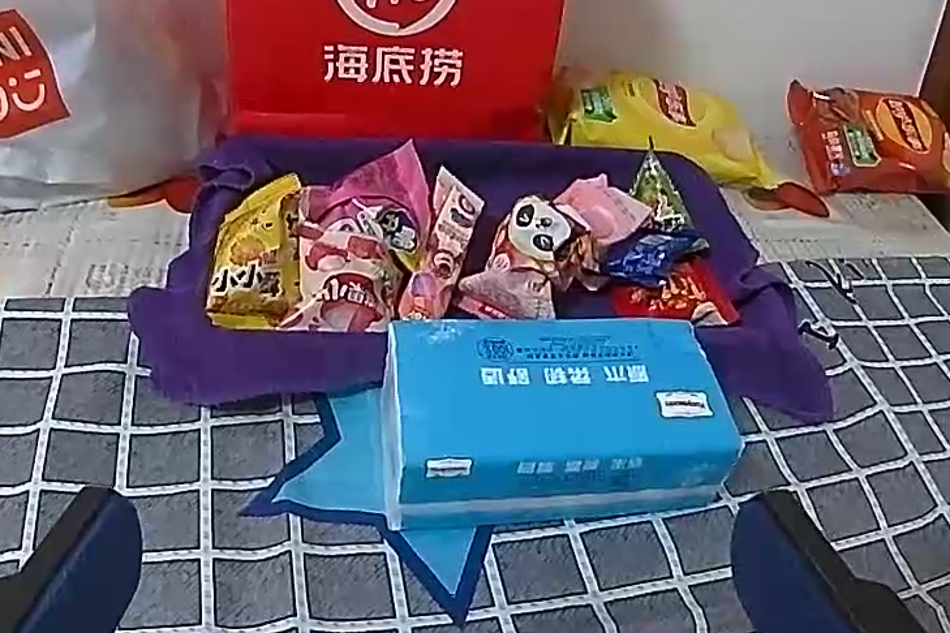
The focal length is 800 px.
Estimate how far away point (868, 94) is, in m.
0.677
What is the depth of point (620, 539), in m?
0.356
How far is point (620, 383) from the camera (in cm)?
35.3
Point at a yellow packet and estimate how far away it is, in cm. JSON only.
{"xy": [250, 293], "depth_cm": 40.5}
